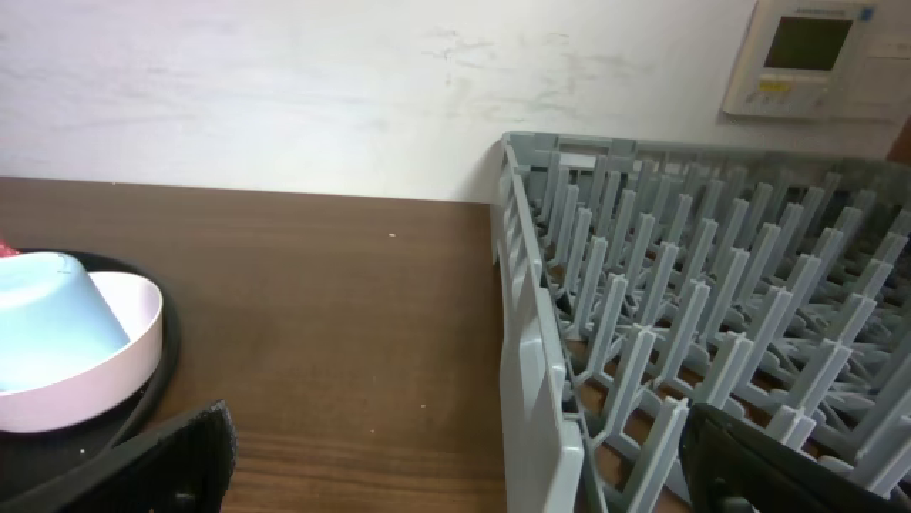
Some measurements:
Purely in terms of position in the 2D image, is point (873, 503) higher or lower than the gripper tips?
lower
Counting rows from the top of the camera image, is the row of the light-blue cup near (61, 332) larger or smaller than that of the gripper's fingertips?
smaller
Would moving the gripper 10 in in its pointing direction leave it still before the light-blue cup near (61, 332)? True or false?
false
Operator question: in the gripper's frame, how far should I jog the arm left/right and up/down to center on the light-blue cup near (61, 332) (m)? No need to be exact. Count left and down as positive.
[+0.23, +0.08]
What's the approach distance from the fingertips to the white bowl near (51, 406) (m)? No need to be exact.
0.13
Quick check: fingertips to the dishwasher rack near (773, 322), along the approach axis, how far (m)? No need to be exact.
0.18
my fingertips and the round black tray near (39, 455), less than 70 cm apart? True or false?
true
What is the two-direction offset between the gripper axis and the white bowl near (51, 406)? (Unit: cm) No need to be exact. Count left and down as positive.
[+23, +12]
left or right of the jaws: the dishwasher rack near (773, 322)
right
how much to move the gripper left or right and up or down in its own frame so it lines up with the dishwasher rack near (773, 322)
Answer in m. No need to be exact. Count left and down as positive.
[-0.21, +0.09]
